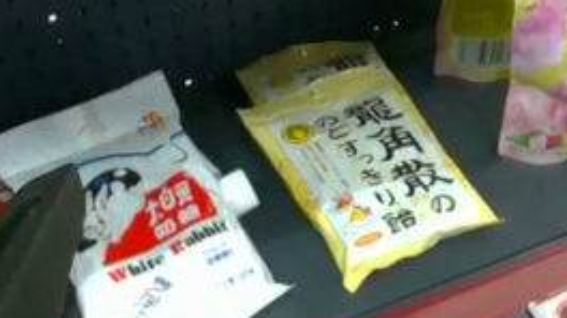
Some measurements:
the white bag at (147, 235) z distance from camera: 486 millimetres.
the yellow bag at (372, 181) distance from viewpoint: 532 millimetres.
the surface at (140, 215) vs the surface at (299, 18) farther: The surface at (299, 18).
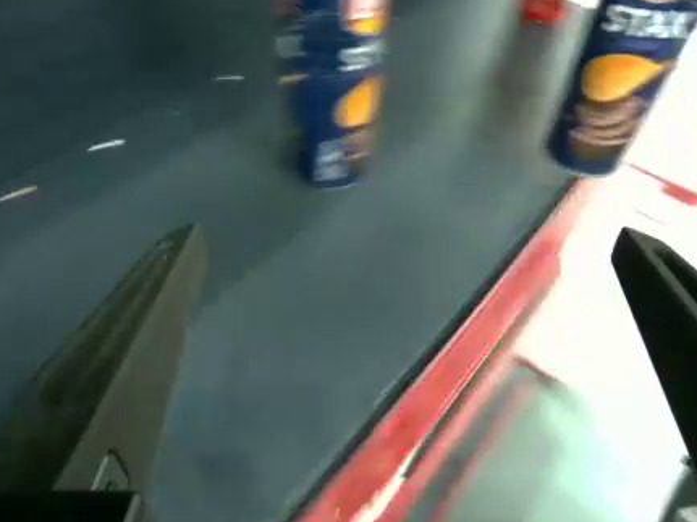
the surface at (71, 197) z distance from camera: 420 millimetres.
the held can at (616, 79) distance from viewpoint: 382 millimetres.
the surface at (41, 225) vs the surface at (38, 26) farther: The surface at (41, 225).
